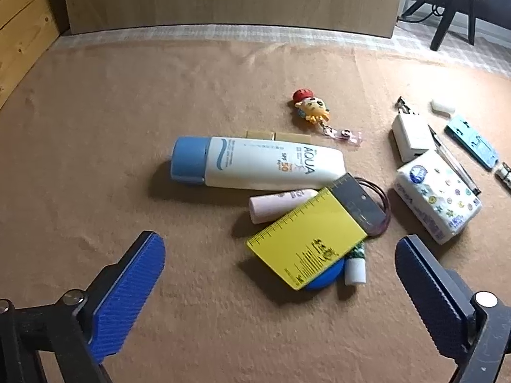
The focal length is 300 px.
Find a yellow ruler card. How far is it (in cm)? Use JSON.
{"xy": [307, 239], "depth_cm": 20.7}
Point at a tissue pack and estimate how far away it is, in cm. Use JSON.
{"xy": [438, 194], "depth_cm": 22.4}
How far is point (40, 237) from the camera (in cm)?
19.5
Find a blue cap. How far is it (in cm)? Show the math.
Pixel: (190, 160)
Endpoints: (186, 183), (192, 136)
Span in the image = √((192 - 186)² + (183 - 136)²) = 47 px
Physical span ≈ 3.9 cm
Distance = focal length × physical span / span in the image = 300 × 3.9 / 47 = 24.9 cm
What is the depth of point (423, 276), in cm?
7.9
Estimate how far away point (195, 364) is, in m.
0.156
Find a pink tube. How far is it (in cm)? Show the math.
Pixel: (278, 206)
Endpoints: (249, 211), (305, 203)
Span in the image = √((305 - 249)² + (211 - 203)²) = 57 px
Physical span ≈ 4.4 cm
Distance = focal length × physical span / span in the image = 300 × 4.4 / 57 = 23.2 cm
